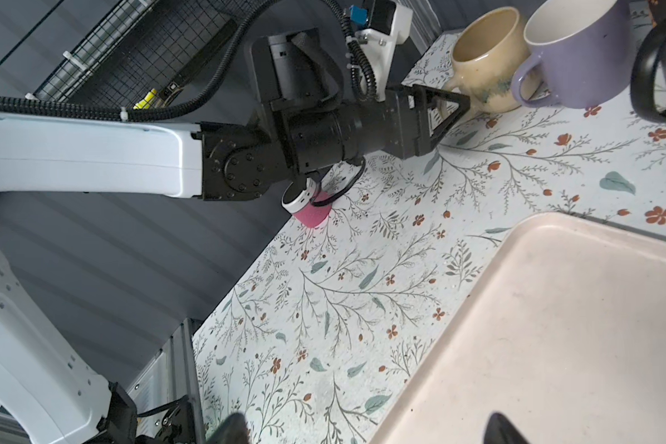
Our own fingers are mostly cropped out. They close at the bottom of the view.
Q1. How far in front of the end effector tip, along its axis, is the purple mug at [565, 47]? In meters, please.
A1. Approximately 0.308 m.

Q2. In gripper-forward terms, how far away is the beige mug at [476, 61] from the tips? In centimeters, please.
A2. Approximately 37.6 cm.

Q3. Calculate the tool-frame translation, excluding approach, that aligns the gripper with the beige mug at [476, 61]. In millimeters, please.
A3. Right: 113 mm, then up: 51 mm.

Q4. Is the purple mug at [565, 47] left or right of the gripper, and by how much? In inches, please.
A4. Right: 6.9 in.

